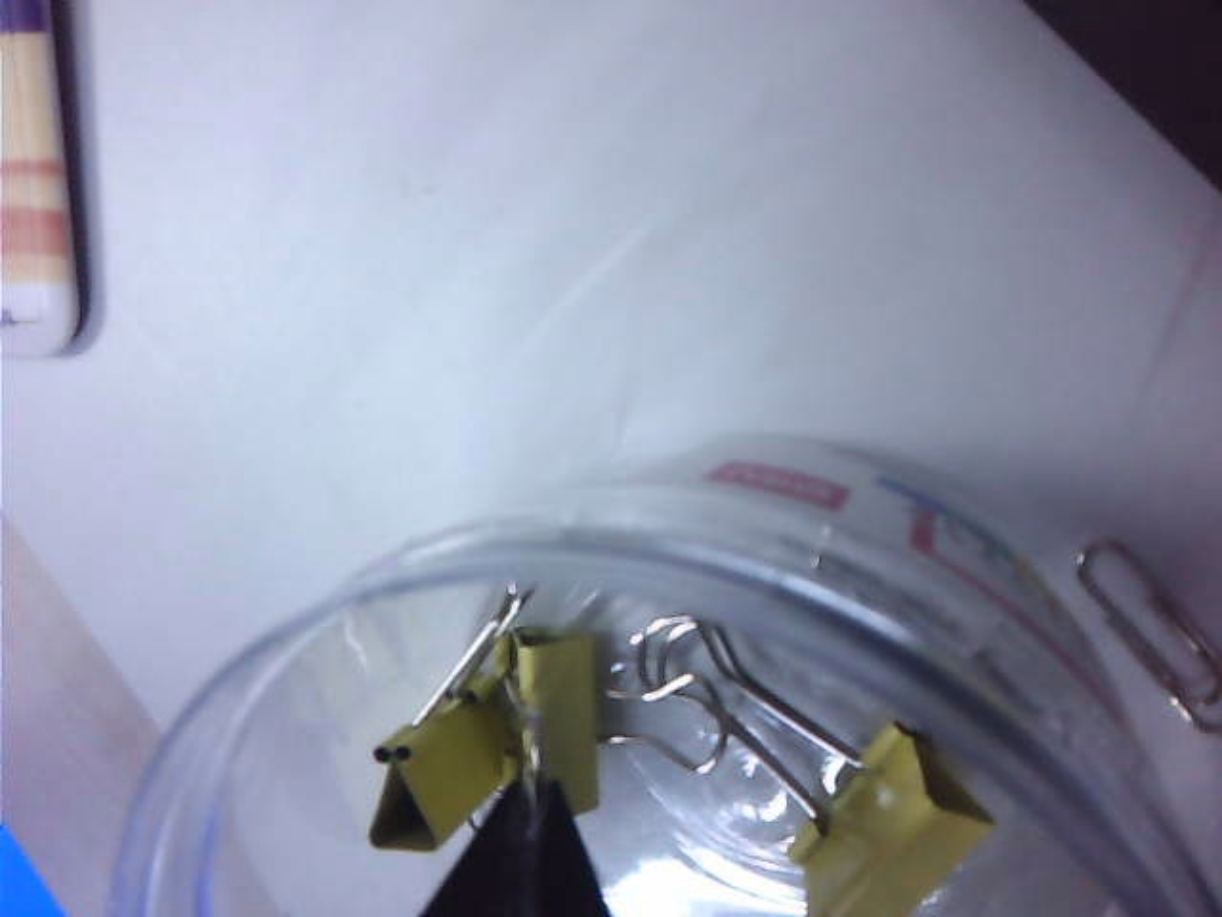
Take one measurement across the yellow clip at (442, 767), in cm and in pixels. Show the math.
Physical size ≈ 1.5 cm
Endpoints: (407, 728), (476, 804)
Size in the image = sqrt((476 - 407)^2 + (804 - 728)^2) = 103 px
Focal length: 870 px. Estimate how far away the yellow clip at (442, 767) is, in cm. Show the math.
Distance from the camera = focal length * physical size / size in the image = 870 * 1.5 / 103 = 12.7 cm
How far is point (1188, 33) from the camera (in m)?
0.09
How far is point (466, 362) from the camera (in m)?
0.14
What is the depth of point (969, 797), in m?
0.11
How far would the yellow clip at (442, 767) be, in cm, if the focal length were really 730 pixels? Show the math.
Distance from the camera = focal length * physical size / size in the image = 730 * 1.5 / 103 = 10.6 cm
